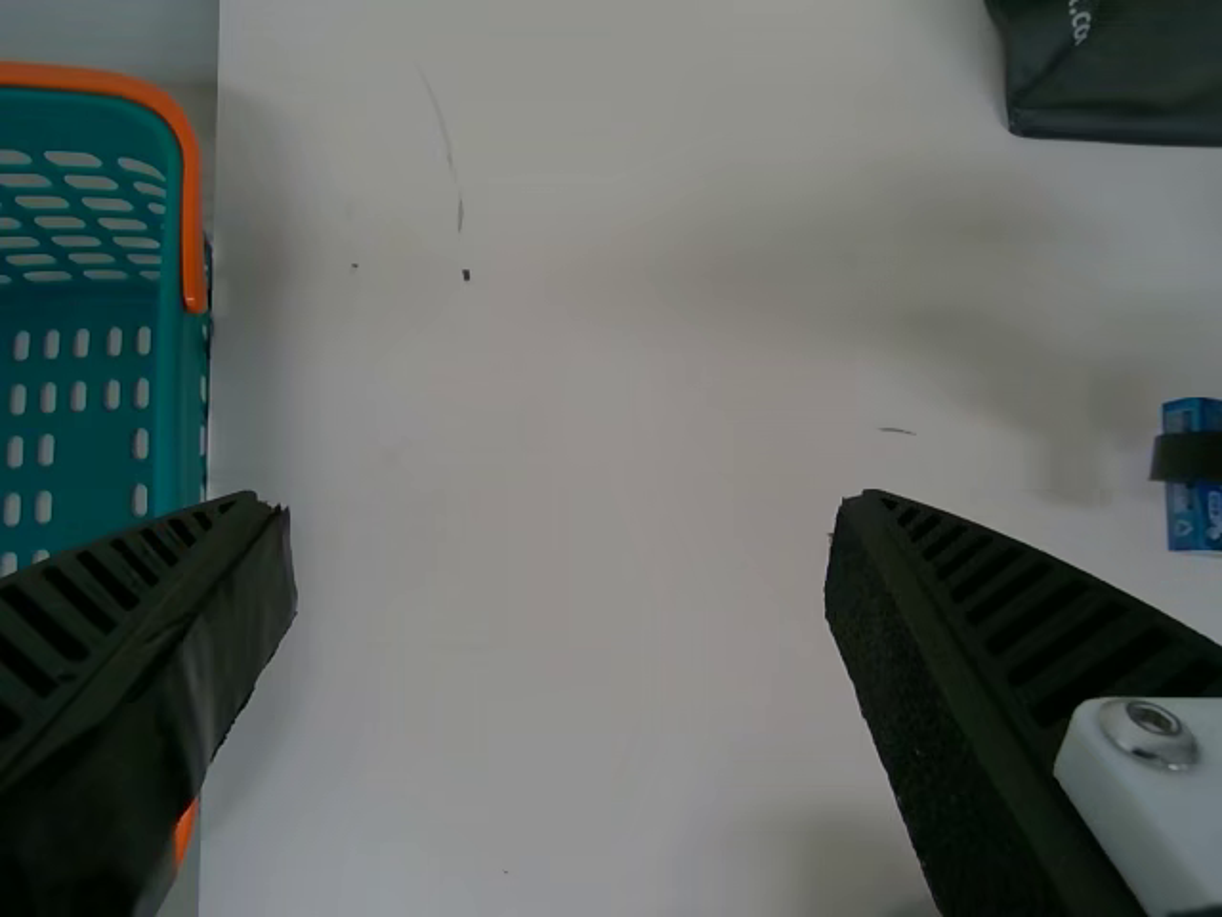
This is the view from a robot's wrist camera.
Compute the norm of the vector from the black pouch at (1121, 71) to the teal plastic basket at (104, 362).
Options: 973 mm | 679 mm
679 mm
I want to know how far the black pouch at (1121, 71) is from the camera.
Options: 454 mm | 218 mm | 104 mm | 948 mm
454 mm
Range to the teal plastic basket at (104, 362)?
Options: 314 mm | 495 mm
495 mm
